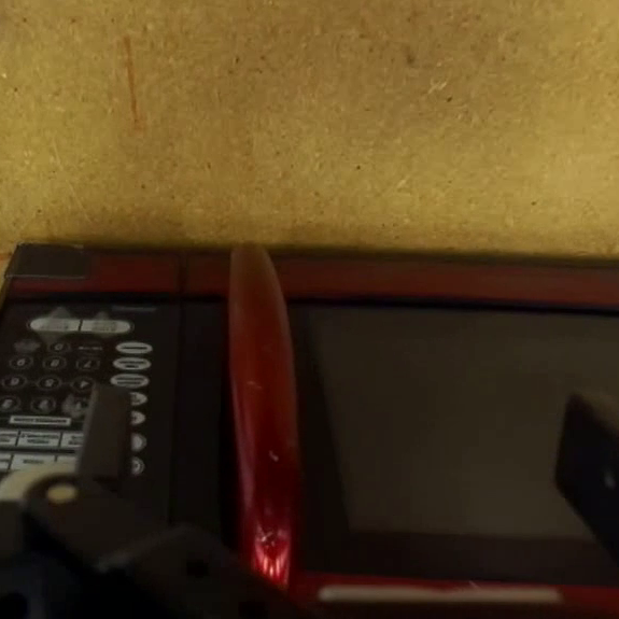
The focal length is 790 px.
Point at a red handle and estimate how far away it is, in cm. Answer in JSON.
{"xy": [258, 319], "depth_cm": 33.0}
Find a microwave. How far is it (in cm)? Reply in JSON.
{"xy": [349, 383], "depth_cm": 37.4}
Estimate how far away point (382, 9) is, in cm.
41.2
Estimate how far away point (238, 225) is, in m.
0.483
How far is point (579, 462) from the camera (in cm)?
15.4
